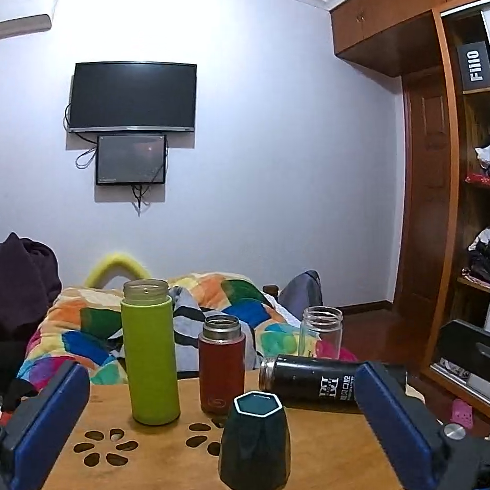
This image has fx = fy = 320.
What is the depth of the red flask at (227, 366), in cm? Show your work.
Real size ~ 5.8 cm
Edge pixels: (199, 366), (245, 367)
Size in pixels = sqrt((245 - 199)**2 + (367 - 366)**2) = 46 px
Depth = focal length * real size / size in pixels = 320 * 5.8 / 46 = 40.3 cm
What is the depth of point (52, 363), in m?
0.640
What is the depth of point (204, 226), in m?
1.961
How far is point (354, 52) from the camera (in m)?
1.820
